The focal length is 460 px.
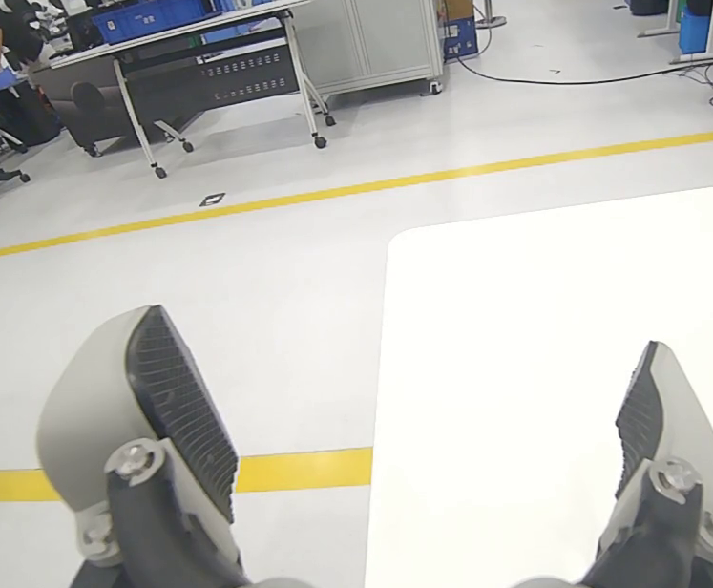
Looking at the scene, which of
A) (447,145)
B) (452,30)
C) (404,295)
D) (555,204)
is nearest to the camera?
(404,295)

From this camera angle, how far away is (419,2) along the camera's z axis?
286.2 centimetres

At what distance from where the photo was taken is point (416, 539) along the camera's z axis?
0.269 metres

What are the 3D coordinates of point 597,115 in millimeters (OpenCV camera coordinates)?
(1285, -967, 2325)

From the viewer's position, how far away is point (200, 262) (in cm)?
219.2

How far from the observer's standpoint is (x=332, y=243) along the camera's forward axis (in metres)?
2.018

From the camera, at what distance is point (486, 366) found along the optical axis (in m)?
0.349

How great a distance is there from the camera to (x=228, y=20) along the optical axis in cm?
254.2

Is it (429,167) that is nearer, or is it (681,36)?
(429,167)

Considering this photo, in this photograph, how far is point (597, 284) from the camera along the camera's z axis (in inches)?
15.00

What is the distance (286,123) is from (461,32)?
1.582 meters

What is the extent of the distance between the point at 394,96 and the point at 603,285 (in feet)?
10.544

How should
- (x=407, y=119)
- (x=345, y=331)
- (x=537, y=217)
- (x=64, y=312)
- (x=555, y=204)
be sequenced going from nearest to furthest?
1. (x=537, y=217)
2. (x=345, y=331)
3. (x=555, y=204)
4. (x=64, y=312)
5. (x=407, y=119)

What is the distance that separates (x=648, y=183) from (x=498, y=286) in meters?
1.768

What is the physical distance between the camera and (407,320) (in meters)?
0.411

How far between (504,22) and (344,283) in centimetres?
373.2

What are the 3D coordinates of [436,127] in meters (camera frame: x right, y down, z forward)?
(0.473, -0.982, 2.709)

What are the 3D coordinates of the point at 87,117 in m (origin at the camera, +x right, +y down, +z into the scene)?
(-1.987, -1.301, 3.697)

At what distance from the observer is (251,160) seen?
2.988 m

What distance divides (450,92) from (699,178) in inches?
72.07

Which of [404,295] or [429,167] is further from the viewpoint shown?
[429,167]

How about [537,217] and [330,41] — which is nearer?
[537,217]

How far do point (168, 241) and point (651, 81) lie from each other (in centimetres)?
283.3
